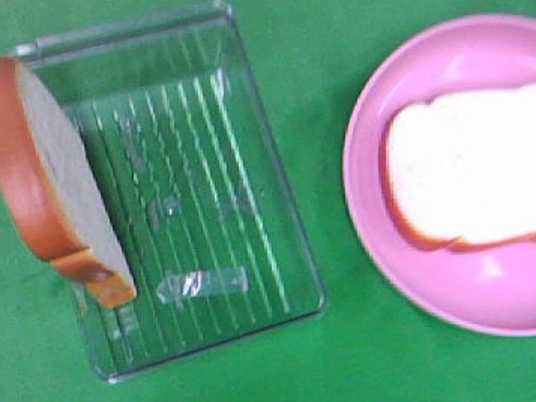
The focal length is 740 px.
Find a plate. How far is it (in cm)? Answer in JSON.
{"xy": [524, 288], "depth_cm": 48.5}
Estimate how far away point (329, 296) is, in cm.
47.0
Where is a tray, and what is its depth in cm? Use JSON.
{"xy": [158, 93], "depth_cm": 48.0}
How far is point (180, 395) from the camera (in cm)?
44.4
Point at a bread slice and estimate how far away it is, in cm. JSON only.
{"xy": [35, 146], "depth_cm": 32.6}
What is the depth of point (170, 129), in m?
0.477
